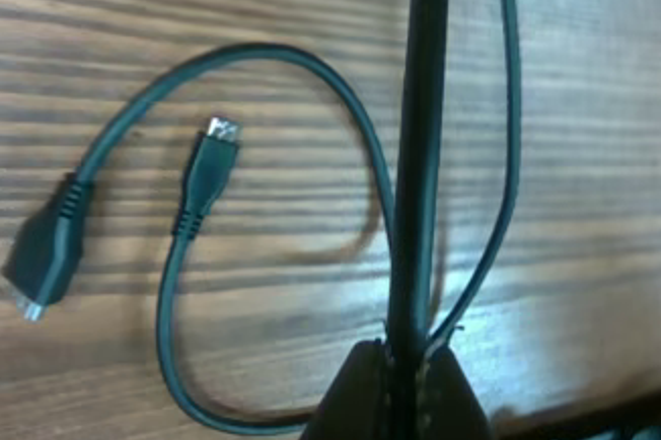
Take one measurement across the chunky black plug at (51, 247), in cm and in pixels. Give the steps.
True size ≈ 2.1 cm
Endpoints: (19, 233), (81, 260)
Apparent size = √((81 - 19)² + (260 - 233)²) = 68 px
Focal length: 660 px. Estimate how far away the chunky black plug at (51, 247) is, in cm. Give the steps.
Depth = focal length · true size / apparent size = 660 · 2.1 / 68 = 20.4 cm
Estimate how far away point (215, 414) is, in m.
0.272
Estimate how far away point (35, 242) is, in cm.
21.6
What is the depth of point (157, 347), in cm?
24.9
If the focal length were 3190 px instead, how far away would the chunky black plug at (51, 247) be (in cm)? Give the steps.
Depth = focal length · true size / apparent size = 3190 · 2.1 / 68 = 98.5 cm
